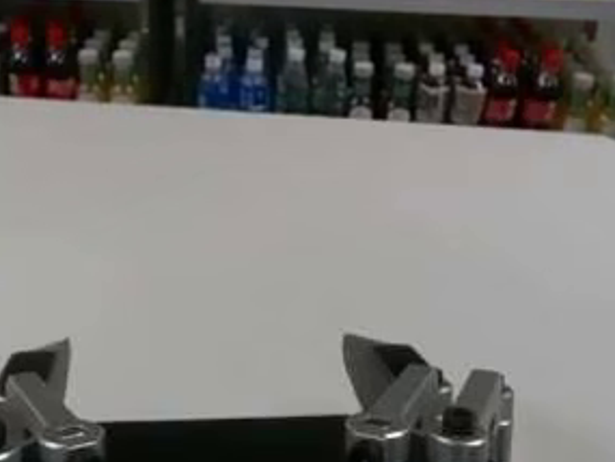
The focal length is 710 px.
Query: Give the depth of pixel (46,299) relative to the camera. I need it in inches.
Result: 14.9 inches
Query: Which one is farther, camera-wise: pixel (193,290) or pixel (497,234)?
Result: pixel (497,234)
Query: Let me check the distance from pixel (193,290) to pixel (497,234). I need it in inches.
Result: 8.3 inches
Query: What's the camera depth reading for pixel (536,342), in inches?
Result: 15.6 inches
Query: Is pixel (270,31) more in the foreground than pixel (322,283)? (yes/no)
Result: no
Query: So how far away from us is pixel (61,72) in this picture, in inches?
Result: 54.6 inches
